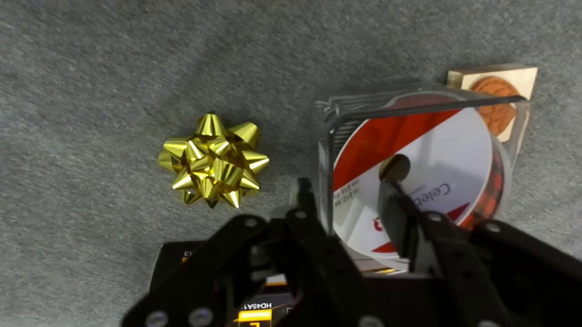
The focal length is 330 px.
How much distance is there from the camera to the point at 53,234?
24.9 centimetres

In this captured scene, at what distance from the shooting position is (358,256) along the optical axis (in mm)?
189

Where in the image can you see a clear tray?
(428, 107)

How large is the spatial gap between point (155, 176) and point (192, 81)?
0.075m

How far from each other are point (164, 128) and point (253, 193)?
78 mm

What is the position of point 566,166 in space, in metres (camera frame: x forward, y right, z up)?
(0.283, 0.233, -0.001)

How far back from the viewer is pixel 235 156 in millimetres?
219

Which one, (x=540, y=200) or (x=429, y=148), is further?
(x=540, y=200)

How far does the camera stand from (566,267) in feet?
0.324

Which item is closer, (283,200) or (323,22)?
(323,22)

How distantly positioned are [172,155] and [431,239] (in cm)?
16.8

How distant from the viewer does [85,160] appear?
0.745 feet

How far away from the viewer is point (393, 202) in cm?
15.4

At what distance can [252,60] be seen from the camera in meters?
0.210

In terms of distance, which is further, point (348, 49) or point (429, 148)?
point (348, 49)

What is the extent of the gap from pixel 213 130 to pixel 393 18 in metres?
0.134

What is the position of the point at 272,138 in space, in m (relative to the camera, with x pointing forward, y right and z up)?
(0.237, -0.013, 0.019)

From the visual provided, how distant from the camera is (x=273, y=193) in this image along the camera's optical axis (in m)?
0.257
